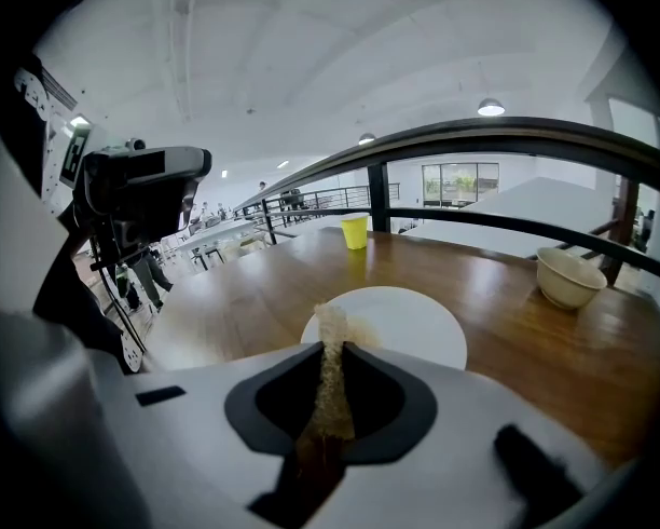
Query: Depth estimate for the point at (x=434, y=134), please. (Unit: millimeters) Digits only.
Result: 294
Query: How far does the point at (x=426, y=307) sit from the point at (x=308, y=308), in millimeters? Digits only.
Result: 148
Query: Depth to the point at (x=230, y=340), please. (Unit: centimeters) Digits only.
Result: 17.6
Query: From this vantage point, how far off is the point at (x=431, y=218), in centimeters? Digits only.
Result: 41.3
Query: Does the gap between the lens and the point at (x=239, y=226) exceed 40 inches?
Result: Yes.
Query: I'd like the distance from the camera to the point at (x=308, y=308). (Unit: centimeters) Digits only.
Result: 21.5
